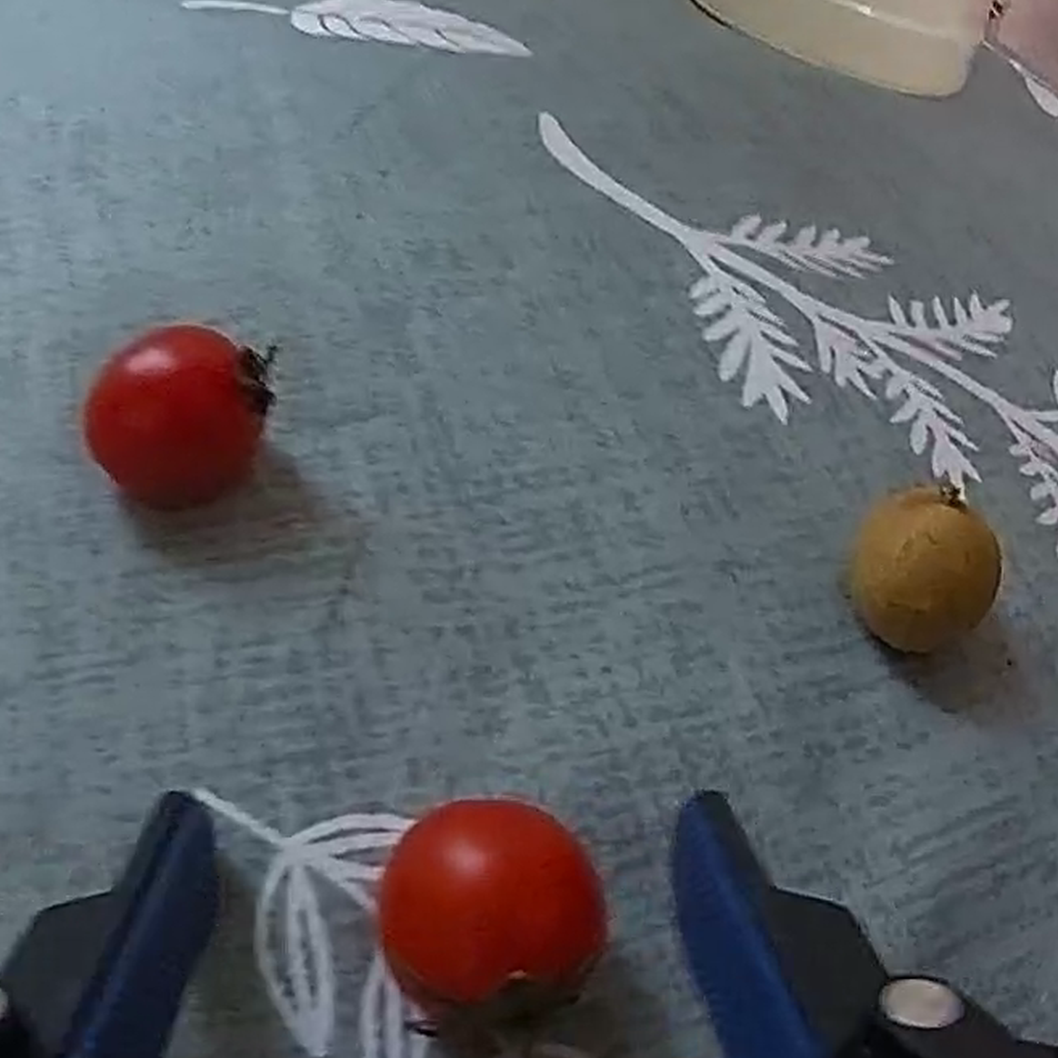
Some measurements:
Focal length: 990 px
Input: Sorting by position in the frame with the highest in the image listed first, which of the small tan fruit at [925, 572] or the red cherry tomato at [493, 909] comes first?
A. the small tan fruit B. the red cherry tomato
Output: A.
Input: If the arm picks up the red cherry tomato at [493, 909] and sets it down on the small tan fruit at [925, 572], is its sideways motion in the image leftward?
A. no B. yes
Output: A.
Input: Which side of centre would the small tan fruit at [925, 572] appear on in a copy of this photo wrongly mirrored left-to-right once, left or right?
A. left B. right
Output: A.
